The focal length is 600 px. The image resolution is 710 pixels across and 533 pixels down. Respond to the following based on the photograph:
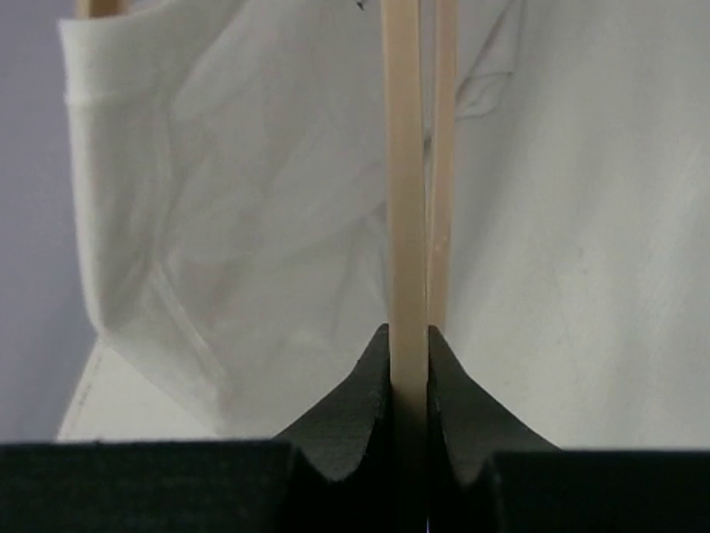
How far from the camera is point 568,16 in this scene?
1.374 feet

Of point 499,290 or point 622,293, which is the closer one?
point 622,293

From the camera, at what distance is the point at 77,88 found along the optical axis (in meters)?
0.203

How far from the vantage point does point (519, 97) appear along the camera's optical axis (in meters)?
0.433

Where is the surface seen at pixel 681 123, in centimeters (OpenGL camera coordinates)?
(21.4, 9.4, -37.2)

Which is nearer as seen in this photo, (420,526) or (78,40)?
(420,526)

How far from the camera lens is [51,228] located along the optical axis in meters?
0.600

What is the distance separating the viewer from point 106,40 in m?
0.200

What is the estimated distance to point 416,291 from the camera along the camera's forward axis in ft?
0.352

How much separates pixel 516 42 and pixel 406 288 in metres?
0.379

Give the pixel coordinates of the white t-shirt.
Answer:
(224,175)

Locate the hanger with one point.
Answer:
(403, 189)

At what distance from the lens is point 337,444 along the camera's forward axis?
8.2cm

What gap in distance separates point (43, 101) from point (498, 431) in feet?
1.844

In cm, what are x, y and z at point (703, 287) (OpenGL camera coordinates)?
(21.8, -1.3, -35.6)

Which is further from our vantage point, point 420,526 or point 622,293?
point 622,293

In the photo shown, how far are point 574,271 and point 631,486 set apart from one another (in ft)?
1.290

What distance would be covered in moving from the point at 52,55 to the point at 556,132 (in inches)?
16.55

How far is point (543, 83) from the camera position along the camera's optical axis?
42.4cm
